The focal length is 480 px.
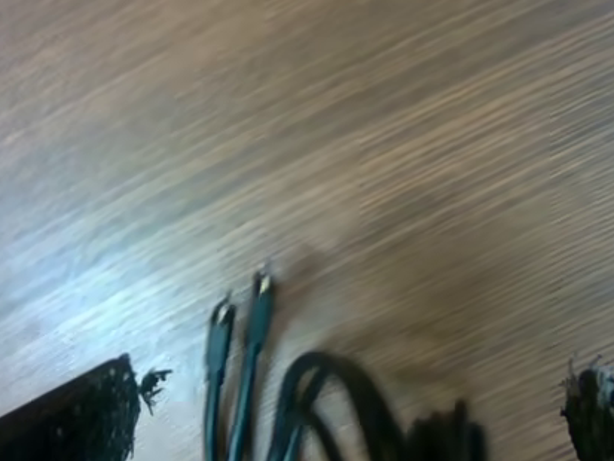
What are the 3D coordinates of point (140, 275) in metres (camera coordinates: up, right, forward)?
(-0.018, -0.066, 0.203)

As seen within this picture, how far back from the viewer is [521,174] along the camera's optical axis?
0.178 meters

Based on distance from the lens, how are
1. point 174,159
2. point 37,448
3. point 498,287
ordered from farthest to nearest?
point 174,159 → point 498,287 → point 37,448

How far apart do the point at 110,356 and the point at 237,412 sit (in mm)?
56

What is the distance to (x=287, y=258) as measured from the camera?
193 mm

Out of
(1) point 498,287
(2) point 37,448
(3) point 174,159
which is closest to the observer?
(2) point 37,448

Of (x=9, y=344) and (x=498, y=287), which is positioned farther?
(x=9, y=344)

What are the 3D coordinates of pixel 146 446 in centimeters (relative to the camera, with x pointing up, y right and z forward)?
(-8.6, -6.3, 20.1)

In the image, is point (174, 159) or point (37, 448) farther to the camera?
point (174, 159)

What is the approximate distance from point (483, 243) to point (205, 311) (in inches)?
4.43

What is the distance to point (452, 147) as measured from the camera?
18.3 cm

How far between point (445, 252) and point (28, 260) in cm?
16.9

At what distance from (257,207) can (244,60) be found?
0.060m

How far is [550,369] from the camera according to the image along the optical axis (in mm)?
175

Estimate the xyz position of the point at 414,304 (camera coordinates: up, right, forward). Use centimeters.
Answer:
(-2.8, 4.2, 18.4)

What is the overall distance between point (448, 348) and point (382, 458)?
49mm

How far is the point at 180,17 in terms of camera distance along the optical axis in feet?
0.665

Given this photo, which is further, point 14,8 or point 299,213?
point 14,8

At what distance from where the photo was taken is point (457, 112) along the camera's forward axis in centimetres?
18.3

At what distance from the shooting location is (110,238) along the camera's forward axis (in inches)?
8.09

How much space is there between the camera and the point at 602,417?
0.261ft

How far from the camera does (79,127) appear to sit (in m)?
0.209

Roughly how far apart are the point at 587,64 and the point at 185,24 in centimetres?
16.3
